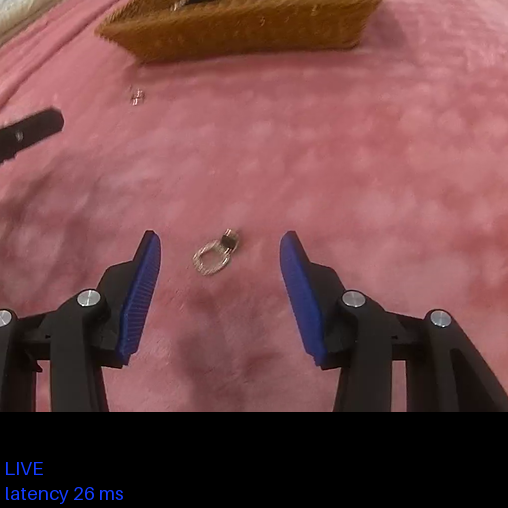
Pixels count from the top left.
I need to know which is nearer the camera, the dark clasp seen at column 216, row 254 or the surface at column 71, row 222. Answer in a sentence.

For the dark clasp seen at column 216, row 254 versus the surface at column 71, row 222, closer to the camera is the dark clasp seen at column 216, row 254.

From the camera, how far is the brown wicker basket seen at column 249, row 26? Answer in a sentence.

The estimated depth of the brown wicker basket seen at column 249, row 26 from the camera is 23.1 cm.

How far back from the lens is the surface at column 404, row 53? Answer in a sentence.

Measured from the camera, the surface at column 404, row 53 is 23.2 cm away.

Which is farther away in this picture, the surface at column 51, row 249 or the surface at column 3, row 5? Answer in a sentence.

Comparing the surface at column 51, row 249 with the surface at column 3, row 5, the object at greater depth is the surface at column 3, row 5.

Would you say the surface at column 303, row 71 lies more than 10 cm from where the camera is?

yes

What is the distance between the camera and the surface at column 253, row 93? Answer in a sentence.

The z-distance from the camera to the surface at column 253, row 93 is 22.7 cm.

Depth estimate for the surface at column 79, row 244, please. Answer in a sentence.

Looking through the camera, the surface at column 79, row 244 is about 16.7 cm away.

